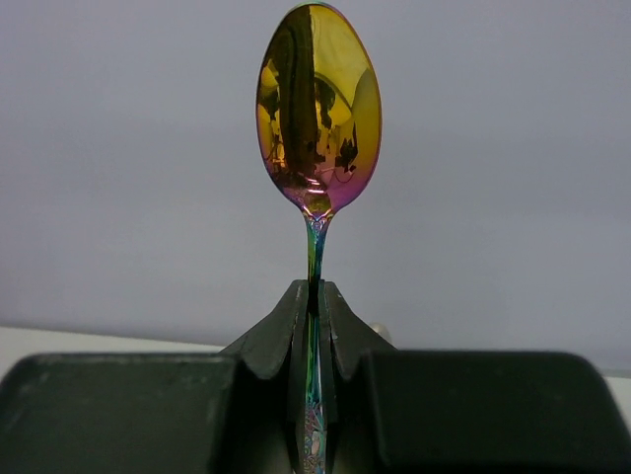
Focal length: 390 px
The distance from the camera to the upright spoon at <317, 109> is 11.2 centimeters.
Looking at the point at <194, 122> and the point at <398, 293>, what sits nearer the lens is the point at <194, 122>.
The wall at <492, 148> lies at roughly 35.2 centimeters from the camera.
From the lens, the point at <26, 172> is about 40.1 centimeters away.
The distance between the lens and the point at <399, 118> is 34.4 centimeters.
From the camera's viewpoint, the farther of the point at <471, 117> and the point at <323, 47> is the point at <471, 117>.
In this image, the depth of the point at <71, 218> is roughly 42.9 centimeters.
